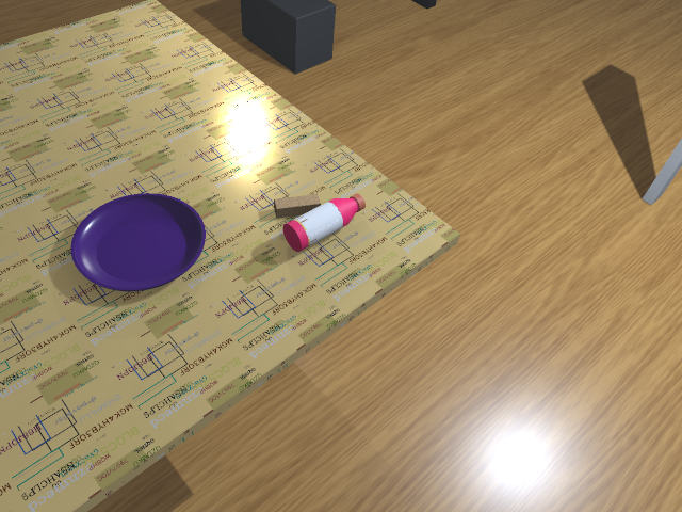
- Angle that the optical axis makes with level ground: 50 deg
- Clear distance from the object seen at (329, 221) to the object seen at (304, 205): 12 mm
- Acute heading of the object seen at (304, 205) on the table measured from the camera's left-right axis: 14 deg
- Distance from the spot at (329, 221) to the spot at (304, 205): 73 mm
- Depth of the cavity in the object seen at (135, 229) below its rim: 21 mm
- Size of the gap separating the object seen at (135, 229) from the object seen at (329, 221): 127 mm
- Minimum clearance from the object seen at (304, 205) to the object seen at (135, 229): 126 mm
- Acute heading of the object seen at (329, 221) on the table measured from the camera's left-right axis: 40 deg
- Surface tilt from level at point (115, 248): 0 deg
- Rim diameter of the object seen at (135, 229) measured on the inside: 199 mm
